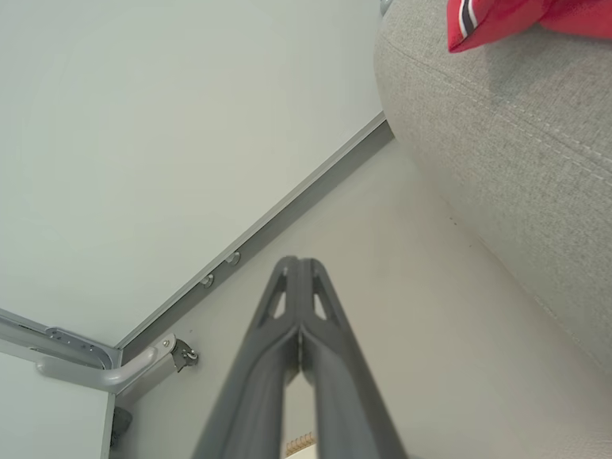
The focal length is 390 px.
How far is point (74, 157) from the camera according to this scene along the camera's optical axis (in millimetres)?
653

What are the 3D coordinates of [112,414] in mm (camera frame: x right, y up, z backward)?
(-425, -407, -823)

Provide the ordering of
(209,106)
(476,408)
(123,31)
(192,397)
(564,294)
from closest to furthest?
1. (564,294)
2. (476,408)
3. (123,31)
4. (209,106)
5. (192,397)

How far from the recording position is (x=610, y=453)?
0.372 meters

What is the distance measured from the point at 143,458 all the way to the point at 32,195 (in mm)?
585

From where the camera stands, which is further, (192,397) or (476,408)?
(192,397)

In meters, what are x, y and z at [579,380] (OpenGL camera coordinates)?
(0.290, -0.160, -0.419)

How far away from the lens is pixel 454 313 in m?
0.544

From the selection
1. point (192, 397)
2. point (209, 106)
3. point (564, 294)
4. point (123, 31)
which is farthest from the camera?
point (192, 397)

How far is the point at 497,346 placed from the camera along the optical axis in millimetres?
487

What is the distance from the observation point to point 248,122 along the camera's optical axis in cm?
70.0

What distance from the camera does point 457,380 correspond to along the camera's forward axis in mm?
495

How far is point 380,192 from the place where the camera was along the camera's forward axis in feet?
2.470

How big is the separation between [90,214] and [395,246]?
56.9cm

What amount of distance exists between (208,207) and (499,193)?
0.617m

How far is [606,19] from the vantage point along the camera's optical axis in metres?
0.179

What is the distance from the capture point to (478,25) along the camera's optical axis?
7.95 inches

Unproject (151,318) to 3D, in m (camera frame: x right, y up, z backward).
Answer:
(-0.377, -0.218, -0.934)

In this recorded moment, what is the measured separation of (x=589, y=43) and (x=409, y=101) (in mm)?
159

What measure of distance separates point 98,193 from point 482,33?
2.259 feet

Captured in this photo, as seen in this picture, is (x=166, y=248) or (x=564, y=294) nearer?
(x=564, y=294)

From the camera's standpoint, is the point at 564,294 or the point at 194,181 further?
the point at 194,181

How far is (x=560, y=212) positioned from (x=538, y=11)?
10.4 centimetres
